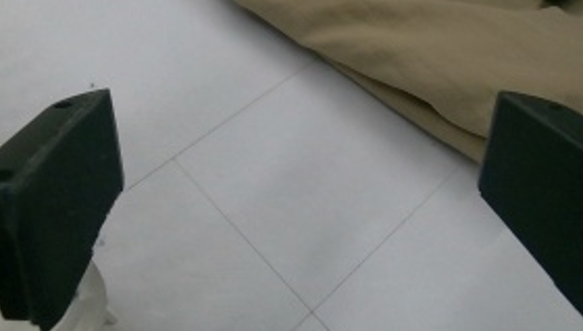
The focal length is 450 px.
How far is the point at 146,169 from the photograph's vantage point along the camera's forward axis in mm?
204

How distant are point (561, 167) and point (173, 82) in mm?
189

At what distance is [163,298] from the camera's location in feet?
0.577

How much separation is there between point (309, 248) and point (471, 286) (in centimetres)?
6.8

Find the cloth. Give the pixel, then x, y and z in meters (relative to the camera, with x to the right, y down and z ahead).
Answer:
(434,3), at (0.072, -0.082, 0.230)

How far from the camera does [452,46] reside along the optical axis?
0.718 feet

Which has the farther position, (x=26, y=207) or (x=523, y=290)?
(x=523, y=290)

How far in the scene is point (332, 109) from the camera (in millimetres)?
229

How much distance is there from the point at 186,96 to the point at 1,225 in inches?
6.55

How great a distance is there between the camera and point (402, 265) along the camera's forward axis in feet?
0.627

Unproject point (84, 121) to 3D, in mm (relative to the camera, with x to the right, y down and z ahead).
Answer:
(-39, -8, 84)

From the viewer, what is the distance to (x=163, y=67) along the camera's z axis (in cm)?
23.4

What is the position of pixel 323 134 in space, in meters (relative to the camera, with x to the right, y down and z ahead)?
(0.015, -0.015, 0.221)

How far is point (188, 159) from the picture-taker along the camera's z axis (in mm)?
208

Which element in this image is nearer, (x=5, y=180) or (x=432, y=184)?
(x=5, y=180)

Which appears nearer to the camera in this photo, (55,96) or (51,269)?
(51,269)

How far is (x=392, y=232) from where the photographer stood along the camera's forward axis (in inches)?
7.80

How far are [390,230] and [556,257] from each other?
11.5 centimetres
